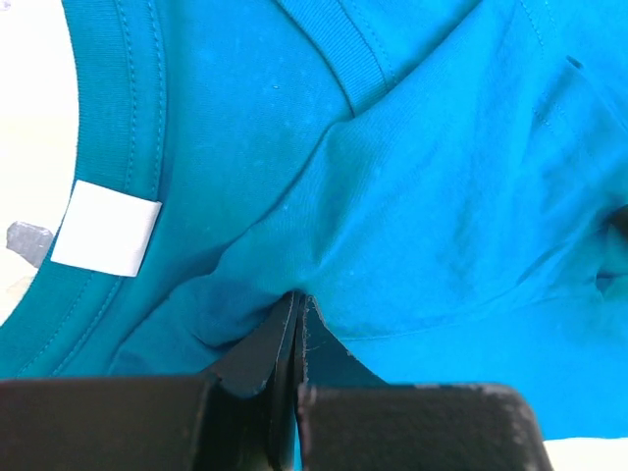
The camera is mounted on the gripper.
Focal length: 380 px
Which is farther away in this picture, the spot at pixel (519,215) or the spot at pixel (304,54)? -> The spot at pixel (519,215)
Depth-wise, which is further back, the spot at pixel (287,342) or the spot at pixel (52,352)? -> The spot at pixel (52,352)
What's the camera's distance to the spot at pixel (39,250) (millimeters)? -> 114 mm
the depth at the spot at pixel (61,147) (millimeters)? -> 109 mm
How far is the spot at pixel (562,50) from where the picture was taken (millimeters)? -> 163 mm
